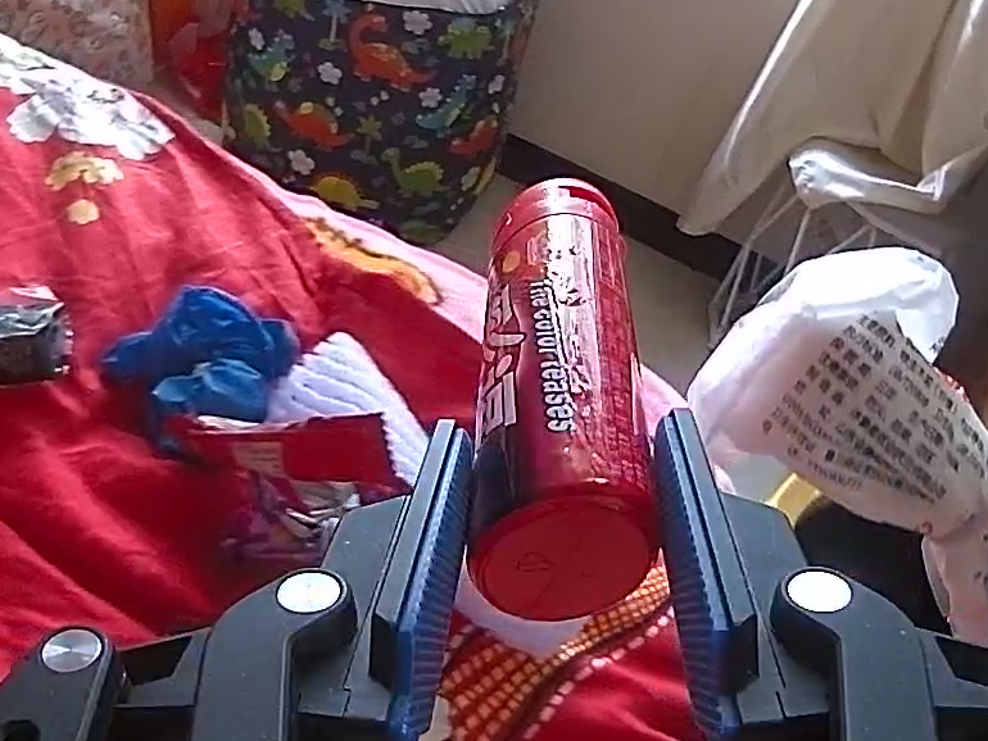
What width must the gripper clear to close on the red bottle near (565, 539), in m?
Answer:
About 0.026 m, judging by the image.
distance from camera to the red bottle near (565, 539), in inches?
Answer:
About 4.3 in.
